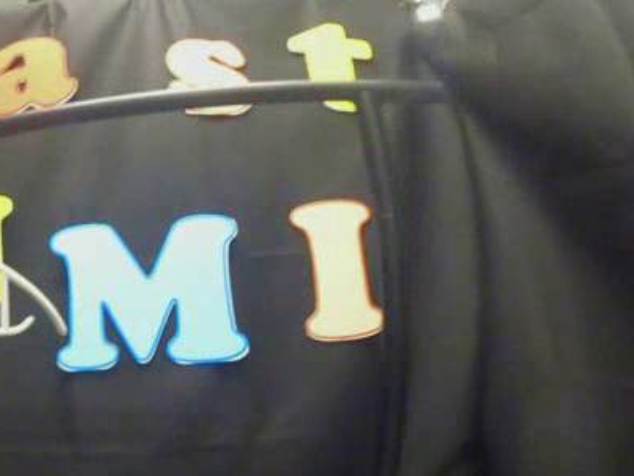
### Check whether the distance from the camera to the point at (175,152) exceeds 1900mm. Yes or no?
No

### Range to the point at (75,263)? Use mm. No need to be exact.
865

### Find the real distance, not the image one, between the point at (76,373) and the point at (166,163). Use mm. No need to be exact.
494

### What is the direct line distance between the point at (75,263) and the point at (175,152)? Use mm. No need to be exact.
323

